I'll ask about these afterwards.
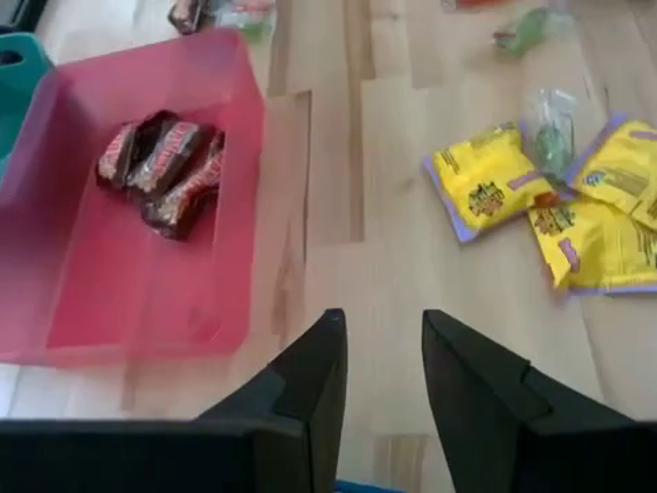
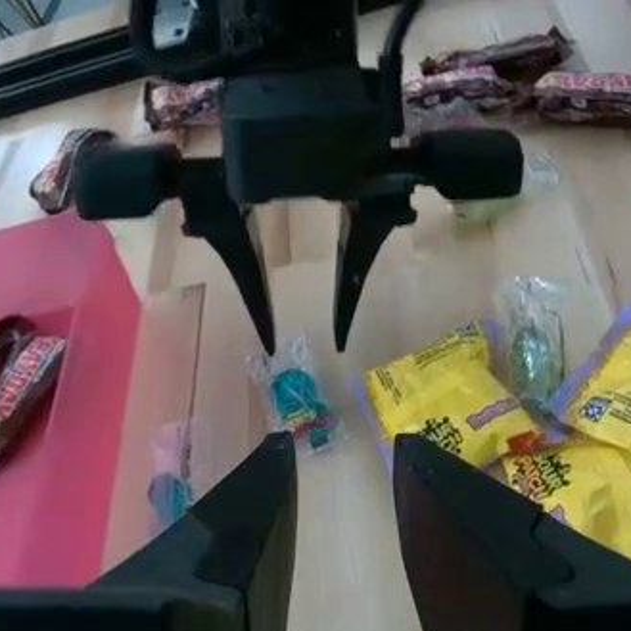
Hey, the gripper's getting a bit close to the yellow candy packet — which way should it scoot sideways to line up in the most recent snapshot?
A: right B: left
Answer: A
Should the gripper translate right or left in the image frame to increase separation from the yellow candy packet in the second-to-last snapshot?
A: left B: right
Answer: A
